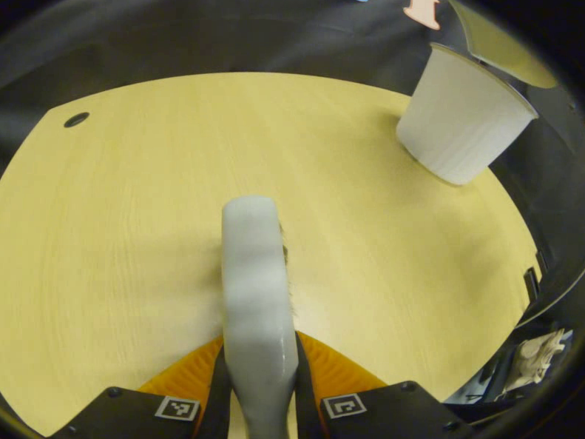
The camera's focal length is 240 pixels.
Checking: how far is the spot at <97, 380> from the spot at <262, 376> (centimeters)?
19.5 cm
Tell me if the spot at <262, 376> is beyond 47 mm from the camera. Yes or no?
yes
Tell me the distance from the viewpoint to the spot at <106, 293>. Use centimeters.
17.4 cm
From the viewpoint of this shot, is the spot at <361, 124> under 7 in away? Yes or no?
no
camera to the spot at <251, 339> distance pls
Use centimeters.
10.3 cm
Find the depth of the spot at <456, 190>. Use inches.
16.2 in
